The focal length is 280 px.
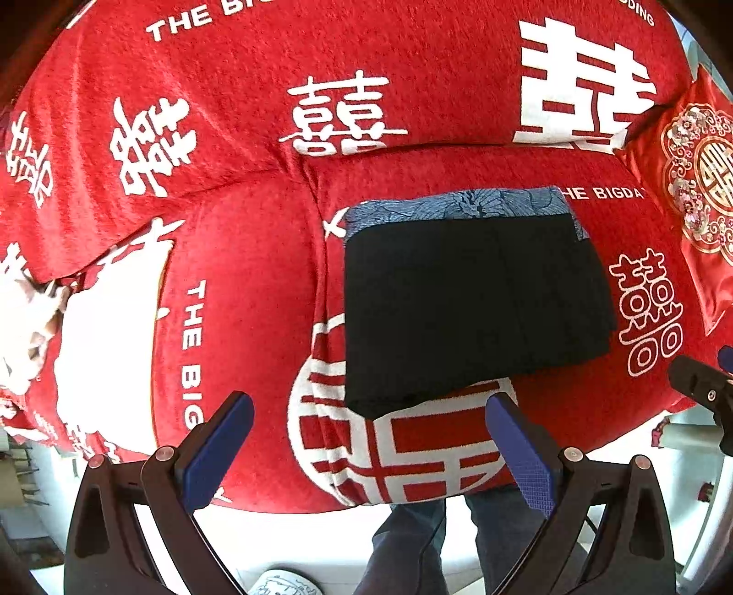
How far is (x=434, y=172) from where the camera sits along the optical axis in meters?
0.38

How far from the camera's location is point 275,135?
360 mm

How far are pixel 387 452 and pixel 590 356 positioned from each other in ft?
0.78

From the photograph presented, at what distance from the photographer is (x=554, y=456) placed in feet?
0.21

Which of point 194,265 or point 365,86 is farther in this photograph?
point 194,265

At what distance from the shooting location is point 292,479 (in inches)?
11.63

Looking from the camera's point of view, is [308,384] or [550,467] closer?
[550,467]

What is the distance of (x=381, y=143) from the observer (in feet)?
1.20

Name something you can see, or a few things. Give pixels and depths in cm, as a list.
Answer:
- red sofa cover (238, 284): 36.8 cm

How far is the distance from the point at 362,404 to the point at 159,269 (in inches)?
16.18

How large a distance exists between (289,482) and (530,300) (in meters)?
0.34

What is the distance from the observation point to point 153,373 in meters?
0.33

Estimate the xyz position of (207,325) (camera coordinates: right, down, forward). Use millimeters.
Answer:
(-224, 19, 348)

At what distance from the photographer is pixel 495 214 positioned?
0.854 feet

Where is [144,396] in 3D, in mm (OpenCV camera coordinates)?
(-347, 131, 319)

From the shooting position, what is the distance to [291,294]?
0.36 meters

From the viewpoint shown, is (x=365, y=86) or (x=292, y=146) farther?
(x=292, y=146)

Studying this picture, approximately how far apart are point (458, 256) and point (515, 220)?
0.260 ft
